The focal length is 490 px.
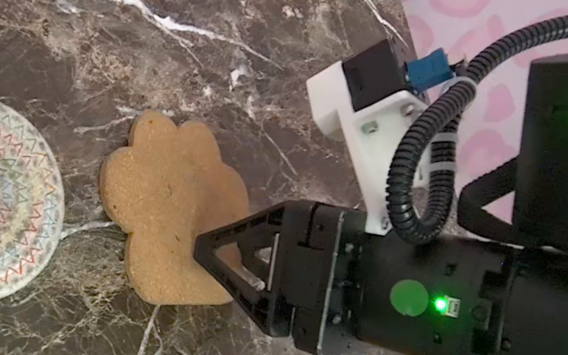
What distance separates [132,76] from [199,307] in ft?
0.50

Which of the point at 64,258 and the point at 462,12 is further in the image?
the point at 462,12

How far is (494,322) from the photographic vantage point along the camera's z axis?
233mm

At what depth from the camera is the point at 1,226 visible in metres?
0.22

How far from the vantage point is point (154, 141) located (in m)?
0.32

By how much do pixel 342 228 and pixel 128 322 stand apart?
126 mm

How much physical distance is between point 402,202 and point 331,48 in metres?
0.31

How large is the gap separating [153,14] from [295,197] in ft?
0.56

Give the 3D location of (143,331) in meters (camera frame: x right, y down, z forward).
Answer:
(-0.080, 0.084, 0.277)

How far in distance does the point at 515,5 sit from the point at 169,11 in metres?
0.43

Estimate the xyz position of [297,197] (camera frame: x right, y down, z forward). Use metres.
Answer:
(0.007, 0.016, 0.422)

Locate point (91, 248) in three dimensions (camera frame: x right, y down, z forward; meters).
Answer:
(-0.108, 0.037, 0.267)

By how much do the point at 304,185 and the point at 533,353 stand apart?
0.23 meters

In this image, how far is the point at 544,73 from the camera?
0.697 ft

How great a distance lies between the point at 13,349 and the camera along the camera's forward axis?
21.6 cm

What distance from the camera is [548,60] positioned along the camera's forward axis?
216mm

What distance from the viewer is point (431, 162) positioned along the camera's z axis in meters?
0.27

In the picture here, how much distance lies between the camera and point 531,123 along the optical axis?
0.22 metres

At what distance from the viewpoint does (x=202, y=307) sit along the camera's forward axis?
0.32 m
